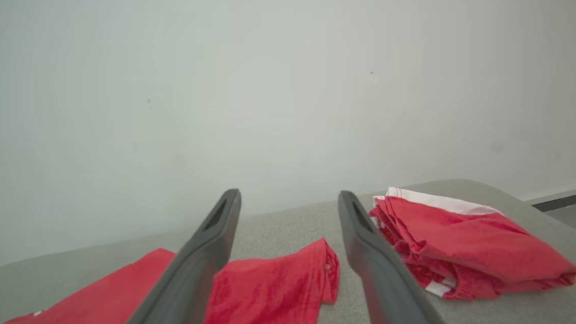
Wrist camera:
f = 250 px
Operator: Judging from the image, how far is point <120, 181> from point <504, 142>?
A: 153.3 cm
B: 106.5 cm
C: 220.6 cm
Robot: B
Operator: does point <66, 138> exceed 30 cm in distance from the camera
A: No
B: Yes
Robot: B
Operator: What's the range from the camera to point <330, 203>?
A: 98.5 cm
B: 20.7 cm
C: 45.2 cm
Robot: C
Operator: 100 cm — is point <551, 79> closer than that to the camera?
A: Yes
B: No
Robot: A
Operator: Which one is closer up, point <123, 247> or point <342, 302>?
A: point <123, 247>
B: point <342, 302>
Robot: B
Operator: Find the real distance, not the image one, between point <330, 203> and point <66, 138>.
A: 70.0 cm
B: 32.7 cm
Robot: A
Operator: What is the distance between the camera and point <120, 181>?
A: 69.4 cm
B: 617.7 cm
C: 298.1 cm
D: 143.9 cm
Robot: A
